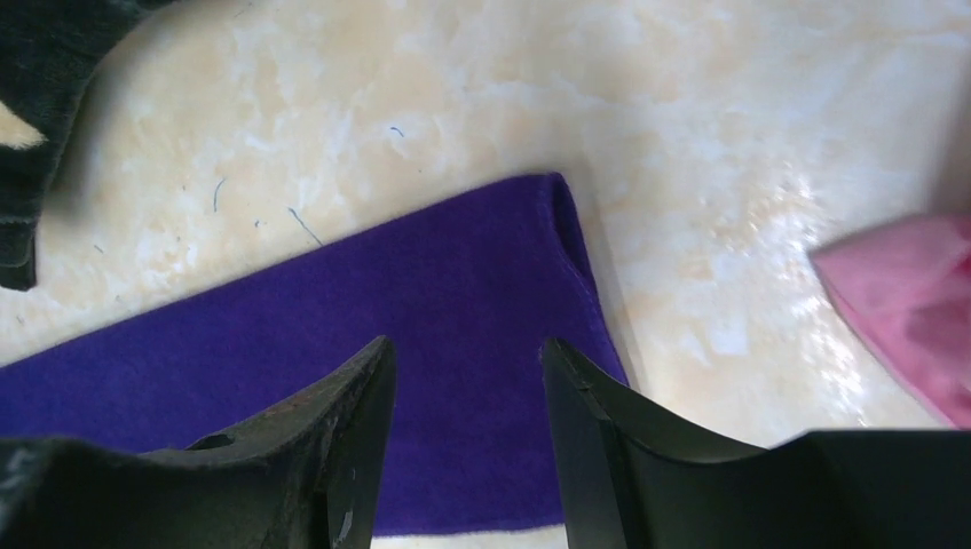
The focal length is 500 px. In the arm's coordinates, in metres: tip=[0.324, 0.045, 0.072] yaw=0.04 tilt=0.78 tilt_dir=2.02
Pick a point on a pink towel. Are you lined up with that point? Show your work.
Pink towel: pixel (894, 273)
Spot straight below the gripper: (526, 307)
Gap right in the picture ≈ 0.117 m
Gap up in the picture ≈ 0.023 m
Picture right, in the arm's axes = (cos(yaw), sin(yaw)) = (cos(0.04), sin(0.04)) = (0.999, 0.040)
Picture up, in the arm's axes = (-sin(yaw), cos(yaw)) = (-0.040, 0.999)
Move = gap right · picture right + gap up · picture up = 0.117 · (0.999, 0.040) + 0.023 · (-0.040, 0.999) = (0.116, 0.028) m
Goal = tip + move = (0.324, 0.045) + (0.116, 0.028) = (0.440, 0.073) m
Distance to move = √(0.116² + 0.028²) = 0.119 m
Lined up (within 0.02 m)? 0.119 ≥ 0.02, so no
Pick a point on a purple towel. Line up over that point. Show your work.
Purple towel: pixel (463, 279)
Spot straight below the gripper: (526, 307)
Gap right in the picture ≈ -0.027 m
Gap up in the picture ≈ 0.010 m
Picture right, in the arm's axes = (cos(yaw), sin(yaw)) = (cos(0.04), sin(0.04)) = (0.999, 0.040)
Picture up, in the arm's axes = (-sin(yaw), cos(yaw)) = (-0.040, 0.999)
Move = gap right · picture right + gap up · picture up = -0.027 · (0.999, 0.040) + 0.010 · (-0.040, 0.999) = (-0.027, 0.009) m
Goal = tip + move = (0.324, 0.045) + (-0.027, 0.009) = (0.297, 0.054) m
Distance to move = √((-0.027)² + 0.009²) = 0.028 m
Lined up before moving (within 0.02 m)? 0.028 ≥ 0.02, so no
